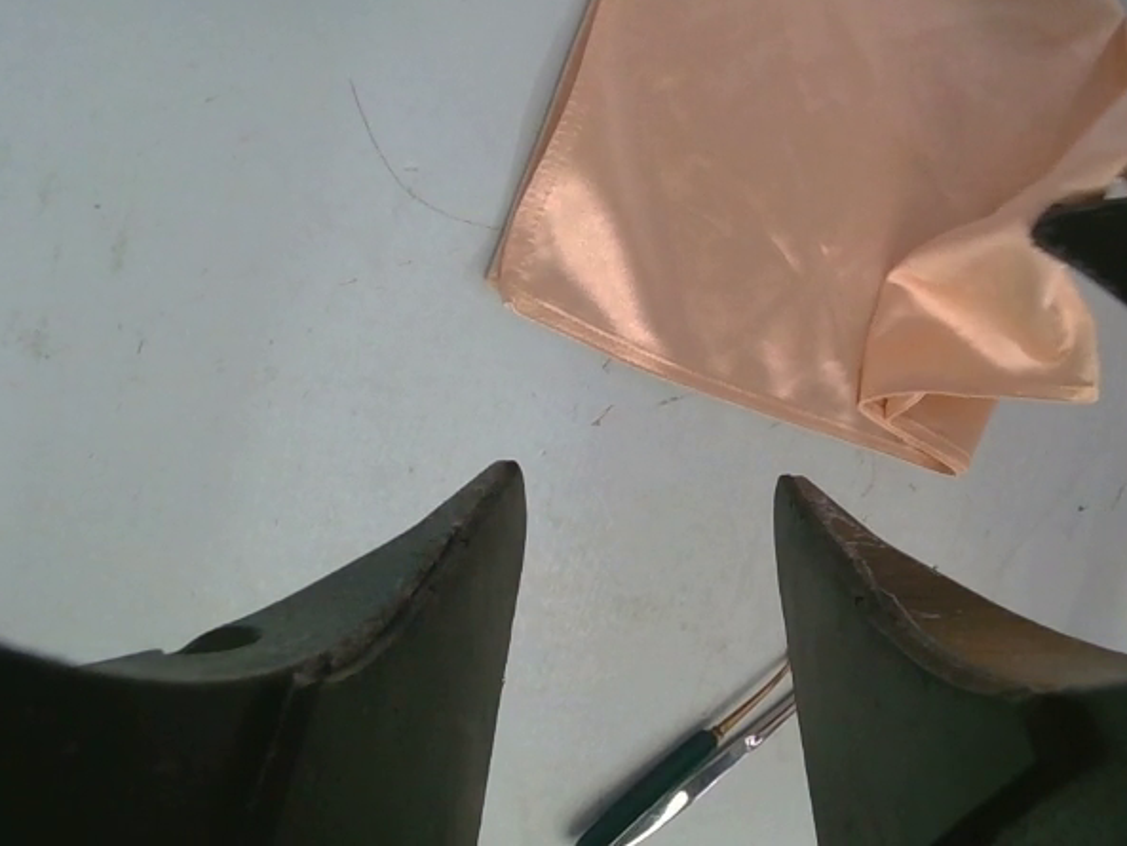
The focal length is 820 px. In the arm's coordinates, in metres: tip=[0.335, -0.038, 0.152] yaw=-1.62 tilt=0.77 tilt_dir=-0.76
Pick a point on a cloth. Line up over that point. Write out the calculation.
Cloth: at (842, 96)
Spot straight below the gripper: (413, 329)
Offset right in the picture: about 0.181 m
Offset up in the picture: about 0.073 m
Picture right, in the arm's axes = (cos(yaw), sin(yaw)) = (cos(-1.62), sin(-1.62)) = (-0.049, -0.999)
Picture up, in the arm's axes = (-sin(yaw), cos(yaw)) = (0.999, -0.049)
Move = offset right * picture right + offset up * picture up = 0.181 * (-0.049, -0.999) + 0.073 * (0.999, -0.049) = (0.064, -0.184) m
Goal = tip + move = (0.335, -0.038) + (0.064, -0.184) = (0.399, -0.222) m
Distance to move = sqrt(0.064^2 + (-0.184)^2) = 0.195 m
Lined up to begin with (within 0.02 m)? 0.195 >= 0.02, so no
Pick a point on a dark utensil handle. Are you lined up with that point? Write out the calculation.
Dark utensil handle: at (698, 746)
Spot straight below the gripper: (413, 329)
Offset right in the picture: about 0.118 m
Offset up in the picture: about -0.225 m
Picture right, in the arm's axes = (cos(yaw), sin(yaw)) = (cos(-1.62), sin(-1.62)) = (-0.049, -0.999)
Picture up, in the arm's axes = (-sin(yaw), cos(yaw)) = (0.999, -0.049)
Move = offset right * picture right + offset up * picture up = 0.118 * (-0.049, -0.999) + (-0.225) * (0.999, -0.049) = (-0.231, -0.107) m
Goal = tip + move = (0.335, -0.038) + (-0.231, -0.107) = (0.104, -0.145) m
Distance to move = sqrt((-0.231)^2 + (-0.107)^2) = 0.255 m
Lined up (within 0.02 m)? 0.255 >= 0.02, so no
